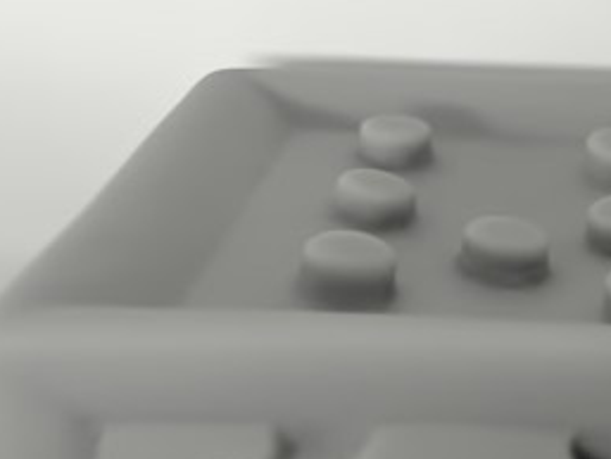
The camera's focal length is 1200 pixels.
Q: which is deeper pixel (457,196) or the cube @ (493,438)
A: Pixel (457,196), I'd say.
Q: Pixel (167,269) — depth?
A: I'd estimate 80 millimetres.
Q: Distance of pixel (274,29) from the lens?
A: Approximately 115 millimetres.
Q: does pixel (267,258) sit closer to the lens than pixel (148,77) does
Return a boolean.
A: True
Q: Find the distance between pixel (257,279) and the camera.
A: Somewhere near 80 millimetres.
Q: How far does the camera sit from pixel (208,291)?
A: The depth is 78 millimetres.
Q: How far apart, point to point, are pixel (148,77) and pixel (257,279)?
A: Looks like 44 millimetres.
